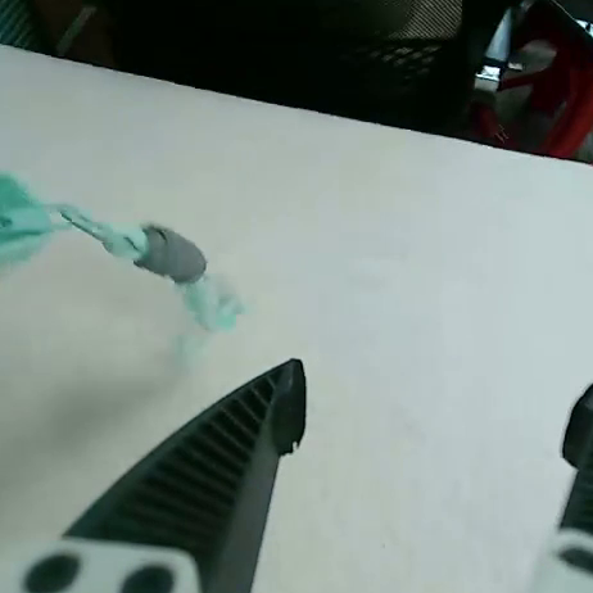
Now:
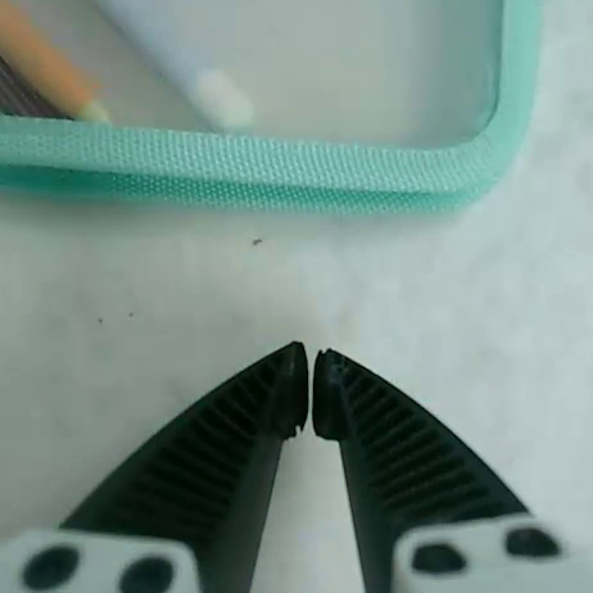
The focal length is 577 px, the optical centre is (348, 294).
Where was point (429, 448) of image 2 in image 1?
on the gripper
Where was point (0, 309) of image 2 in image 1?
out of view
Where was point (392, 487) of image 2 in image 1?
on the gripper
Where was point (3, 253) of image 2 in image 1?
out of view
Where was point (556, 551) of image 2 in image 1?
on the gripper
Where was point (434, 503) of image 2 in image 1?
on the gripper
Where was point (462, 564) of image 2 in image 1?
on the gripper
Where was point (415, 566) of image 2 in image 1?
on the gripper
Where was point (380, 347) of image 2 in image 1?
out of view
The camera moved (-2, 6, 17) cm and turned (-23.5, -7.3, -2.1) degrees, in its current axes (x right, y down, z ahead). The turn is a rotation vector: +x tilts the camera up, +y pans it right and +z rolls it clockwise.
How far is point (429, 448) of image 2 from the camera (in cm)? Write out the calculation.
Match in image 1: it moves with the camera, so can't triangulate
Depth by eye ≈ 10.3 cm
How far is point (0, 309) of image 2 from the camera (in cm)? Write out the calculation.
Match in image 1: out of view, so can't triangulate
Depth by eye ≈ 15.3 cm
